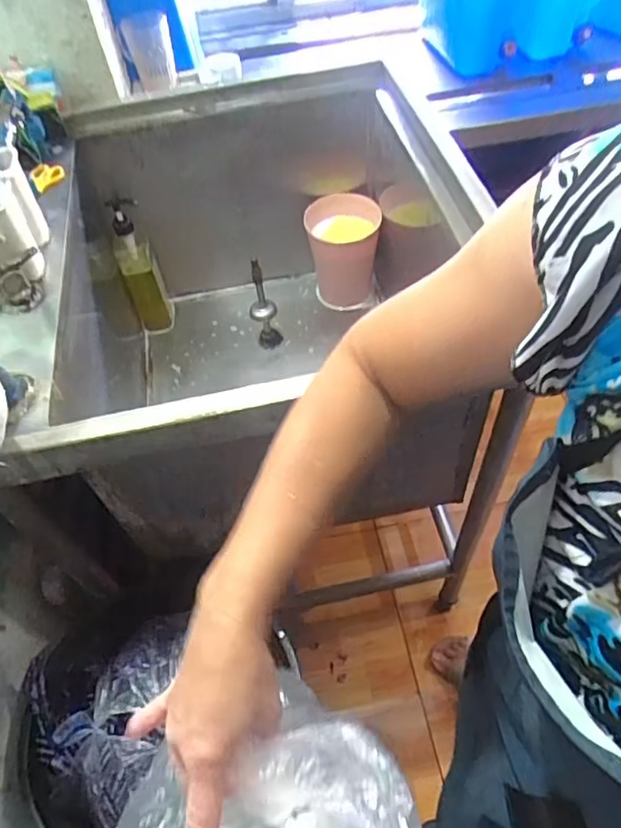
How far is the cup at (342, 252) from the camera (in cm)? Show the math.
Endpoints: (346, 192), (334, 309)
True size ~ 24.6 cm
Size in pixels = sqrt((346 - 334)**2 + (309 - 192)**2) = 118 px
Focal length ~ 580 px
Distance from the camera = focal length * true size / size in pixels = 580 * 24.6 / 118 = 120.9 cm
